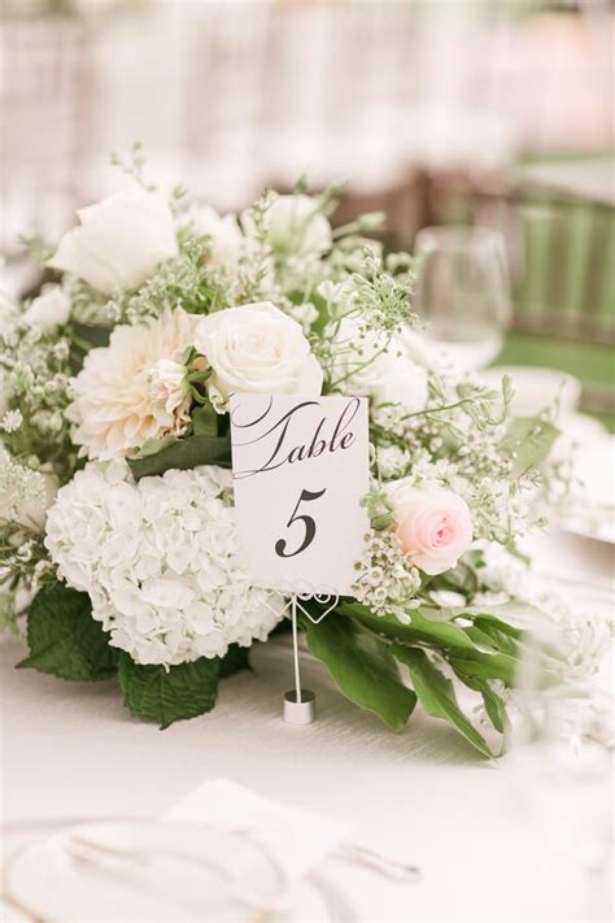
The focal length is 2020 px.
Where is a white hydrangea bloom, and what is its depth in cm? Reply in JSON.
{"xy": [160, 562], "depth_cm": 161.9}
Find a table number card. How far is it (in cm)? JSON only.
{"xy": [301, 488], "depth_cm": 164.2}
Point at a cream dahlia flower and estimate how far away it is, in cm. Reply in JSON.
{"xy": [132, 387], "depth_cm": 166.6}
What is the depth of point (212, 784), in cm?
156.1
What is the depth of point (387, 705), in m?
1.653
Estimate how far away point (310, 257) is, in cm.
191.3
